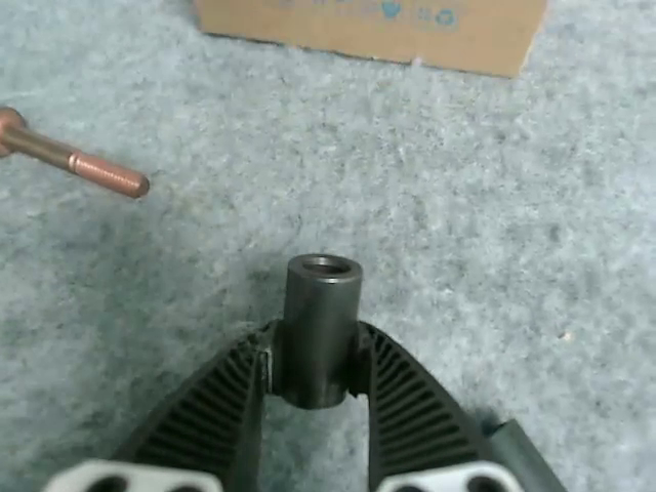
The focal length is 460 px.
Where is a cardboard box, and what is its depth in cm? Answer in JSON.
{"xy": [370, 30], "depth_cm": 20.6}
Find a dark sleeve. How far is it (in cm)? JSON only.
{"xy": [320, 326], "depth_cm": 10.9}
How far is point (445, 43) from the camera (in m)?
0.203
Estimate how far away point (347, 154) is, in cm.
19.0
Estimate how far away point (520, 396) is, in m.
0.141
